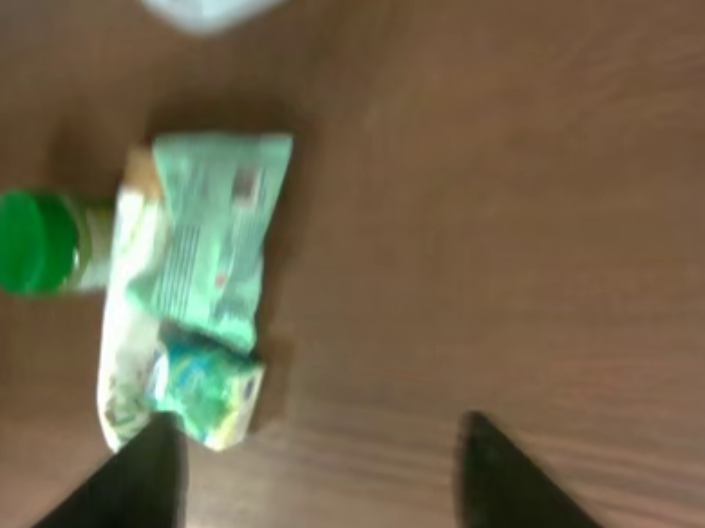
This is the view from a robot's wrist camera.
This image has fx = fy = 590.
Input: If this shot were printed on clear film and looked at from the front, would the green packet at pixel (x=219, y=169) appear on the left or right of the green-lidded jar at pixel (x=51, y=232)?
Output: right
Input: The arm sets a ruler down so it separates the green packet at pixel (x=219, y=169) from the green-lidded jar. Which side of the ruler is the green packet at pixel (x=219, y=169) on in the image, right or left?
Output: right
